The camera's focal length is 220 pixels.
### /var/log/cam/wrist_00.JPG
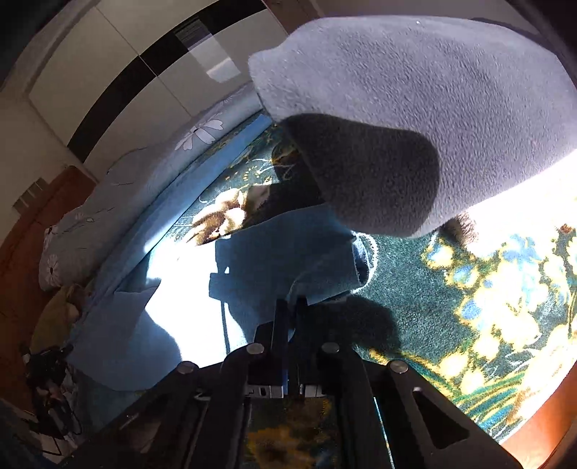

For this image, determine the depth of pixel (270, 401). around 11.7 centimeters
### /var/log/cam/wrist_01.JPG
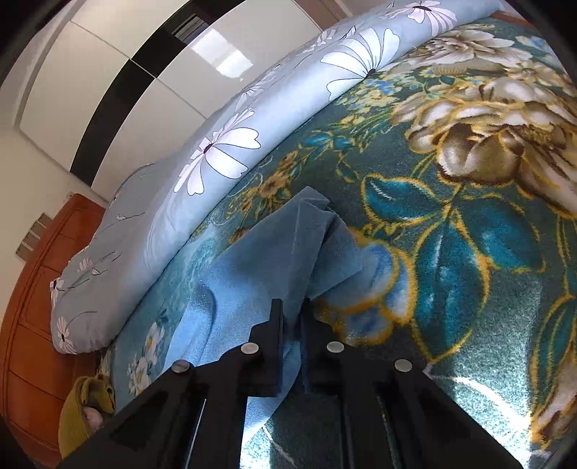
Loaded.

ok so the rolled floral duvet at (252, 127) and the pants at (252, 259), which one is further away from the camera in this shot the rolled floral duvet
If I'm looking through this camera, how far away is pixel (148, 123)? around 114.3 centimeters
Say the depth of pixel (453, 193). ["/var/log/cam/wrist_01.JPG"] around 9.7 centimeters
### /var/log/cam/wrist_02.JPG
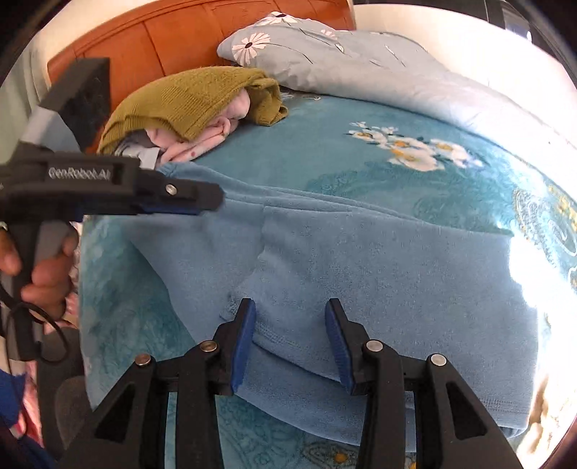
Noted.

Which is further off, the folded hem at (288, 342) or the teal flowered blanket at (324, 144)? the teal flowered blanket
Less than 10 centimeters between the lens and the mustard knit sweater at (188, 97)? no
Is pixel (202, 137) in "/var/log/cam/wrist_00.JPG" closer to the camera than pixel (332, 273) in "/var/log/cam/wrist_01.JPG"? no
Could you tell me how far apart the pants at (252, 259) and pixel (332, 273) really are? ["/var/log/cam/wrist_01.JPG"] around 7.1 centimeters
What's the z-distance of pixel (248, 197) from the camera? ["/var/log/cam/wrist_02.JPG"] around 20.9 centimeters
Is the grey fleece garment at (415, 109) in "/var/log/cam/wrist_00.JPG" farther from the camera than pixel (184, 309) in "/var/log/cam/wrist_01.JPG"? no
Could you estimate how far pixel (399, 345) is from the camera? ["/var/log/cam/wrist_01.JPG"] around 8.6 centimeters
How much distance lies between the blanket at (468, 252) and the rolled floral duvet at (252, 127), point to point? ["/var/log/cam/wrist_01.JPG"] around 27.4 centimeters
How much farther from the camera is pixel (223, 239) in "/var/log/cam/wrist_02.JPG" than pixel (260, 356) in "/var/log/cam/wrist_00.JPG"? 10.8 centimeters
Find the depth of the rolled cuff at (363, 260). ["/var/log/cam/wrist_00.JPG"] around 13.8 centimeters
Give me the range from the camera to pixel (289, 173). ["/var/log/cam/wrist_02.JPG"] around 26.3 centimeters
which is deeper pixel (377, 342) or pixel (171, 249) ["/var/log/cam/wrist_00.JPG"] pixel (171, 249)
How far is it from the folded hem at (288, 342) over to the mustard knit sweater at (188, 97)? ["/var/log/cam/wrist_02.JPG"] around 38.1 centimeters
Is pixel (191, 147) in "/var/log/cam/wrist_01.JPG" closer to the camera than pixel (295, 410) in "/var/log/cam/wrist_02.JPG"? no
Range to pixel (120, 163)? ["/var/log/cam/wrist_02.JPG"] around 7.6 centimeters
